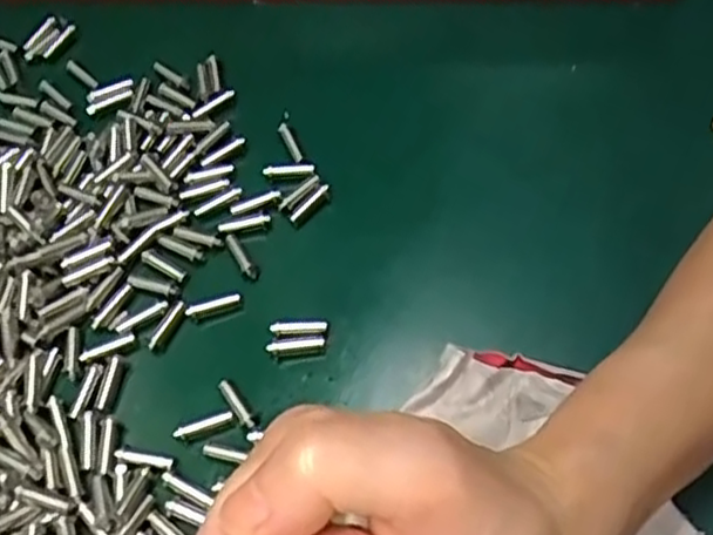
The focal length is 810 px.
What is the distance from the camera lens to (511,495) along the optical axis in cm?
18.2

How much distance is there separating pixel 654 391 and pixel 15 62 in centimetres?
31.1

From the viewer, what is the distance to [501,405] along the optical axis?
0.275 m

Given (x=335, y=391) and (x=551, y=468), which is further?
(x=335, y=391)

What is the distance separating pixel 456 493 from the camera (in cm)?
16.8

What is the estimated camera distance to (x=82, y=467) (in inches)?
11.16

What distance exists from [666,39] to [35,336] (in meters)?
0.314

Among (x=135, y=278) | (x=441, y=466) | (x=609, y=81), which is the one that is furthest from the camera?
(x=609, y=81)

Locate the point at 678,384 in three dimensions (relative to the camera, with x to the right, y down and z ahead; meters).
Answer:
(0.089, 0.032, 0.220)

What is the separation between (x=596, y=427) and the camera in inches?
8.14

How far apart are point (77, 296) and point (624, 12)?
0.266m

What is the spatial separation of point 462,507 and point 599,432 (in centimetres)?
5.5

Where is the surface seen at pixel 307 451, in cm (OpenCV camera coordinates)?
(-1.0, 3.8, 16.6)

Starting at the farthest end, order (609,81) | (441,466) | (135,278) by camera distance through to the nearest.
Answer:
(609,81) > (135,278) > (441,466)

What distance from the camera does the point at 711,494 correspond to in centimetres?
25.3

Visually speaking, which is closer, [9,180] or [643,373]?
[643,373]

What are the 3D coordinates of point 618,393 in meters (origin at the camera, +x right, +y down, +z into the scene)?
(0.070, 0.034, 0.213)

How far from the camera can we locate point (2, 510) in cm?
27.3

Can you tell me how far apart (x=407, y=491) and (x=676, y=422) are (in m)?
0.088

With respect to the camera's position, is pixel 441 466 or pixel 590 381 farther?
pixel 590 381

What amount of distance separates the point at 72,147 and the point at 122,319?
0.290ft

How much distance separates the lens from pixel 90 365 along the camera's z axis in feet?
0.982

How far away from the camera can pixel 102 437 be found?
0.287 m
